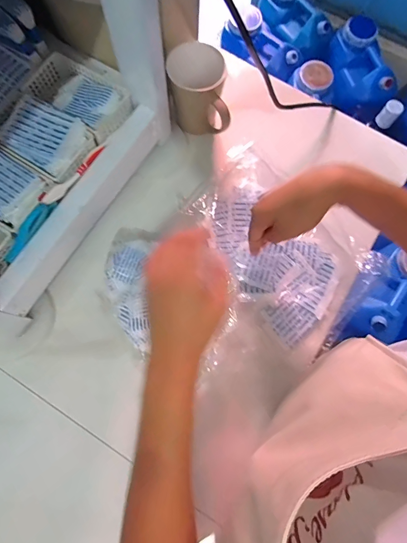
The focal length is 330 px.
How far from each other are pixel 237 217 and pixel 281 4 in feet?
4.020

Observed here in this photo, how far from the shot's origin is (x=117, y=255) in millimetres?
447

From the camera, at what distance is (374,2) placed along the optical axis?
1298 mm

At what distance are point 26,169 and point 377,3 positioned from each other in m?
1.608

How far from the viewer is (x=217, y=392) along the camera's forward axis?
16.41 inches

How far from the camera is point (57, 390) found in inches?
16.54

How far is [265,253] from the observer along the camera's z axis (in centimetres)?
45.8

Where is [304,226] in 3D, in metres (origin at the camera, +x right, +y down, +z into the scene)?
(0.103, -0.046, 0.334)

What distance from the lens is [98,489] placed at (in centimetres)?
43.3

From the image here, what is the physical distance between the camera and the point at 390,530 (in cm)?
16.8

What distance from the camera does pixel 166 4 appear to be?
39.4 centimetres

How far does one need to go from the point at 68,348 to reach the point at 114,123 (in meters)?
0.303

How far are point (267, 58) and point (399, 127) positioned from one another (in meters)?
0.569

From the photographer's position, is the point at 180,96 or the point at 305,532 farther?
the point at 180,96

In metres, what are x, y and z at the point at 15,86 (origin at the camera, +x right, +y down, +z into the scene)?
(-0.241, -0.237, 0.420)

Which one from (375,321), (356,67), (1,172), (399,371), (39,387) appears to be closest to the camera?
(399,371)

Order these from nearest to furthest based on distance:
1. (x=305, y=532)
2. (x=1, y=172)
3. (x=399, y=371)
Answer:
(x=305, y=532) → (x=399, y=371) → (x=1, y=172)

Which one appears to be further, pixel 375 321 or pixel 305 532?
pixel 375 321

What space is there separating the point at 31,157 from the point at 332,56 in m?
1.259

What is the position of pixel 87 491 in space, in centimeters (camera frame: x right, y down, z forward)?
(-15.0, 28.3, 42.8)

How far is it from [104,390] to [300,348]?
26.4cm

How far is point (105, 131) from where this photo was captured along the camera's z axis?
0.423 meters
